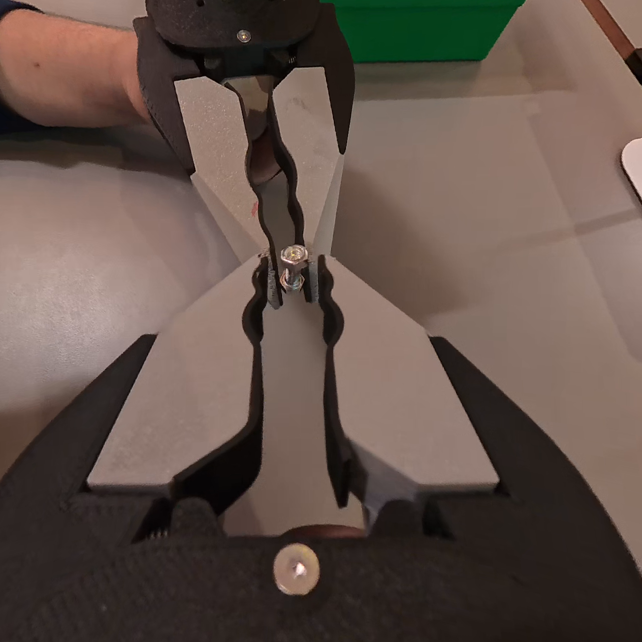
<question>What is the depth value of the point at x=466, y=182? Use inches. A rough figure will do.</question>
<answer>12 in</answer>
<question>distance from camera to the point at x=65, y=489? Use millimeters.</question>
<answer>61 mm</answer>
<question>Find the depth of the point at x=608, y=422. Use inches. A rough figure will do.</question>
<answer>10 in</answer>
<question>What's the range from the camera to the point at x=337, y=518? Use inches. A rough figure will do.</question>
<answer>9 in</answer>
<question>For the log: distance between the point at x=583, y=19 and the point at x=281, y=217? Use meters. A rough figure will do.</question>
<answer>0.39 m</answer>
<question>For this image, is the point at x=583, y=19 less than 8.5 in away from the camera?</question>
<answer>no</answer>
